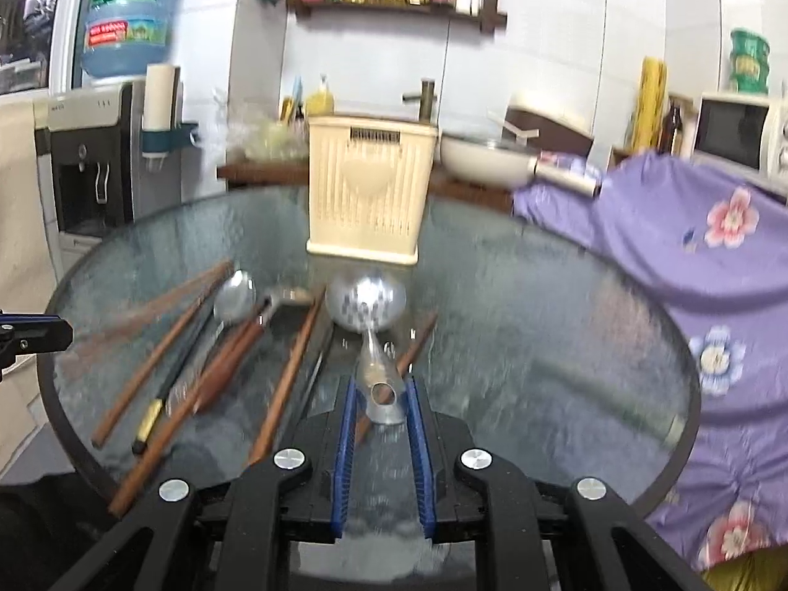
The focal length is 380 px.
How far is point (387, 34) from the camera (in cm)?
115.9
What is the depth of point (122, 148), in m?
0.74
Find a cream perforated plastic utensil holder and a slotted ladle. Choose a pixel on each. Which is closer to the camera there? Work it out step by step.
Cream perforated plastic utensil holder: at (371, 197), depth ≈ 42.7 cm
Slotted ladle: at (369, 301), depth ≈ 31.9 cm
Depths: 31.9 < 42.7
Answer: slotted ladle
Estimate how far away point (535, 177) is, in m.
0.92
